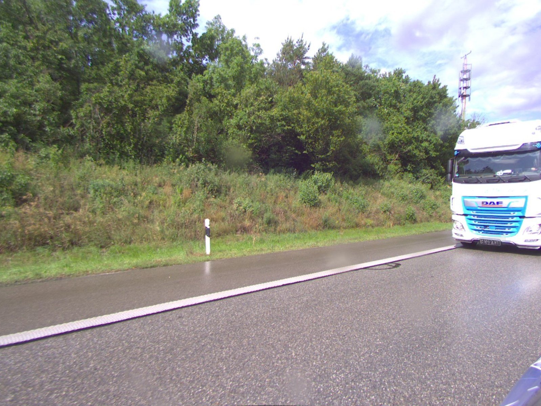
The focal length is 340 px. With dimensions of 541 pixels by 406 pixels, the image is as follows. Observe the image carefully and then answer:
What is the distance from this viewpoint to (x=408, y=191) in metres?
24.1

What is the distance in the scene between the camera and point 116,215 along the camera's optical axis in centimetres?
1069

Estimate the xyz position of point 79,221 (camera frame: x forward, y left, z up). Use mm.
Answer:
(9969, 5663, -513)

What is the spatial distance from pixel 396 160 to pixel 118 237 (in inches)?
993

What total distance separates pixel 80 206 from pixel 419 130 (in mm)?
28443

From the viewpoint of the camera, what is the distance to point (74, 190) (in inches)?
457

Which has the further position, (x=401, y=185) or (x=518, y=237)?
(x=401, y=185)

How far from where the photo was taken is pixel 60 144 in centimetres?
1485

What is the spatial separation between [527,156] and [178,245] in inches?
447

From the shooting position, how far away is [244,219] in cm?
1383

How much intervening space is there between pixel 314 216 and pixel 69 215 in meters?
10.3

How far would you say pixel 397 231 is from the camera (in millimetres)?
15964

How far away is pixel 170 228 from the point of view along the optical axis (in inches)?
453

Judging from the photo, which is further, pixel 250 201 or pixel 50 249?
pixel 250 201

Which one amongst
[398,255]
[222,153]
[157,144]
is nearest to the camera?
[398,255]

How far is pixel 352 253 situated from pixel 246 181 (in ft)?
25.1

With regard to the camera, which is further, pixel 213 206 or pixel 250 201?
pixel 250 201

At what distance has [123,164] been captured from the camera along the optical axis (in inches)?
621

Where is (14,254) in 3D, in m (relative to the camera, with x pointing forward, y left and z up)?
(8.45, 6.41, -1.25)

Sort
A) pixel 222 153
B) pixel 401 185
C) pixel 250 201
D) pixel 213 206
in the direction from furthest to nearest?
pixel 401 185 → pixel 222 153 → pixel 250 201 → pixel 213 206

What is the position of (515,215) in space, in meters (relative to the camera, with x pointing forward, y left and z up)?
(9.55, -7.00, -0.33)

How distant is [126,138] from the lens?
15.6 meters

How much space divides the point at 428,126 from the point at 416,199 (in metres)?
11.4
